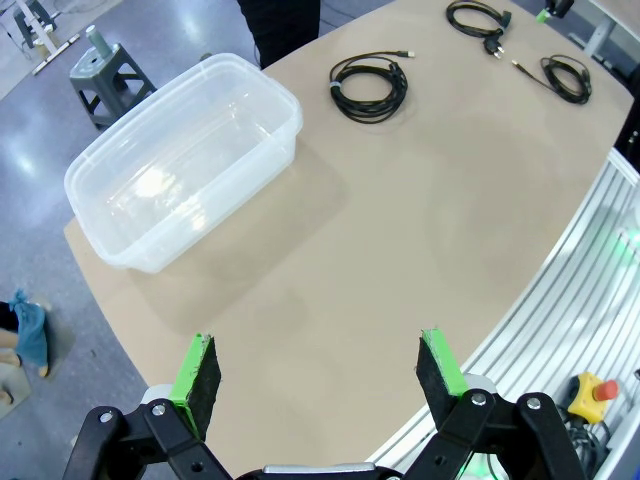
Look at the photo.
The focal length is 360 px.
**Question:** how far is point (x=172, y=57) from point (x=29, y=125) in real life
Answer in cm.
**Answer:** roughly 117.2 centimeters

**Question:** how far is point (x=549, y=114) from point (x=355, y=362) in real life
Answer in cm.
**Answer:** roughly 60.4 centimeters

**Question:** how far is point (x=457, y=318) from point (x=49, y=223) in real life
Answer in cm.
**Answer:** roughly 200.1 centimeters

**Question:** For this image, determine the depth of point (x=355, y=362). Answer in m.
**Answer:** roughly 0.453 meters

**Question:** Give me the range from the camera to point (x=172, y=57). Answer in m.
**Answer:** roughly 1.936 meters

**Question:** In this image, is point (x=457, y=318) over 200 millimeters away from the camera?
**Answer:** yes

